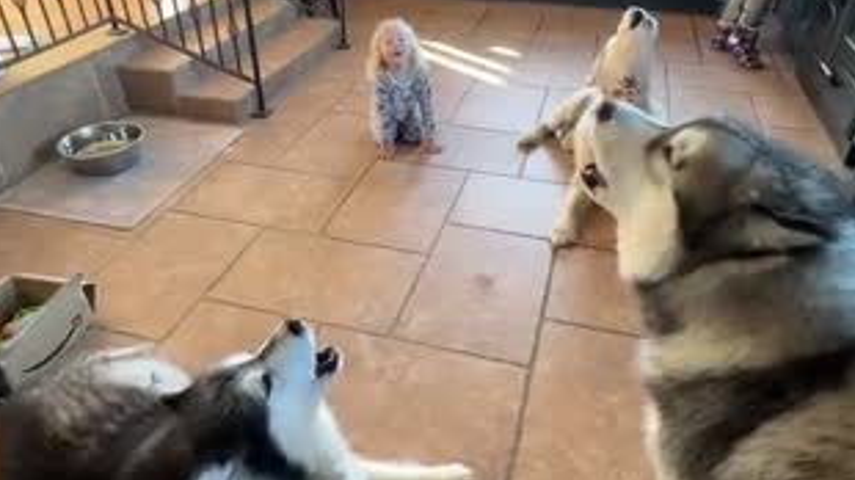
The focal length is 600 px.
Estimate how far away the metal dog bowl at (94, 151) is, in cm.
265.0
